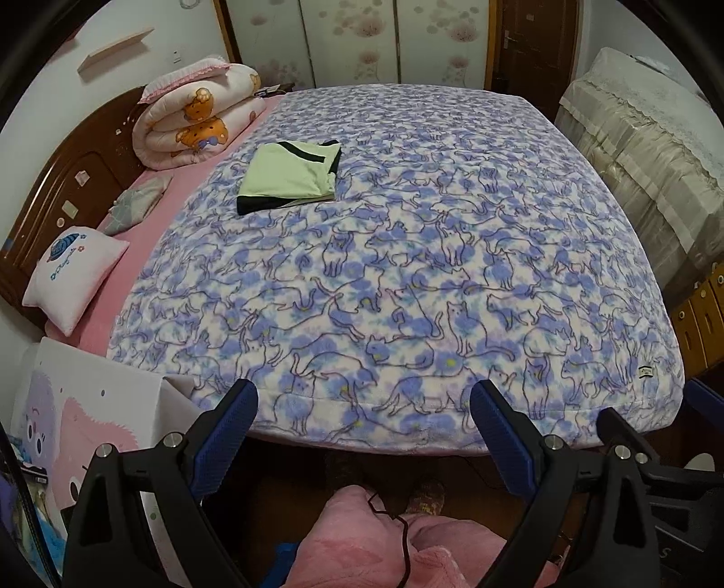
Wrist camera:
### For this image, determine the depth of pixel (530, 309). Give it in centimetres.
46.2 cm

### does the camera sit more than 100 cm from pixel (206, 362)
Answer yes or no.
no

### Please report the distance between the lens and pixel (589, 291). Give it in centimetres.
46.7 cm

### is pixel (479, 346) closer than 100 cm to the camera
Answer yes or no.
yes

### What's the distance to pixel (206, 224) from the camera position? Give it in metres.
0.671 m

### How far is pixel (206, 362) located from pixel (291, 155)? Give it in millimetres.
650 mm

